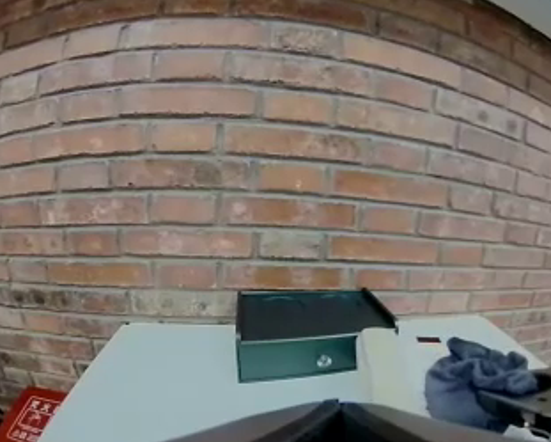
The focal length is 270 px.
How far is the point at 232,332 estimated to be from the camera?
47.6cm

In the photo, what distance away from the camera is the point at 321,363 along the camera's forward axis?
0.346 metres

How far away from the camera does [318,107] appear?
44.0cm

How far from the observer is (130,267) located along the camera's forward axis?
48.6 cm

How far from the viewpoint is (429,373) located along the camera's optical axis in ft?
0.836

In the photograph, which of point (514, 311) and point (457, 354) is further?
point (514, 311)

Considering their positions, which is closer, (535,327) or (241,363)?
(241,363)

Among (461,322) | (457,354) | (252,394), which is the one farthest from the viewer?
(461,322)

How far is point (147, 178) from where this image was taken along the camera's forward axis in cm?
46.0

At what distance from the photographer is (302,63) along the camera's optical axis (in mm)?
429

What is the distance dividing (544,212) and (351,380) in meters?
0.632

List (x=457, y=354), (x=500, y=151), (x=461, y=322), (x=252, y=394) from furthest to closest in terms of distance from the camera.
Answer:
(x=461, y=322) > (x=500, y=151) > (x=252, y=394) > (x=457, y=354)

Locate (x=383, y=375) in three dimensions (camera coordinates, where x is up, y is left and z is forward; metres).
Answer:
(-0.166, -0.112, 0.240)

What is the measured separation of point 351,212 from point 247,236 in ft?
0.623

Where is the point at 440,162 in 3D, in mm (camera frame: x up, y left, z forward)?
(123, -306, 450)

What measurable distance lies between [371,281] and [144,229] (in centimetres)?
43.1

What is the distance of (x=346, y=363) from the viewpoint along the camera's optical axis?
1.155ft

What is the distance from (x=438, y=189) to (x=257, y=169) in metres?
0.339

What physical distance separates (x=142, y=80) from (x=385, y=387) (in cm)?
56.8

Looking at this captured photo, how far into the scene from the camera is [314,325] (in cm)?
37.5

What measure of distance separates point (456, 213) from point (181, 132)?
0.531 meters

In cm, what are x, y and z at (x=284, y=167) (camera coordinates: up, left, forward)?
(8.9, -1.3, 45.6)
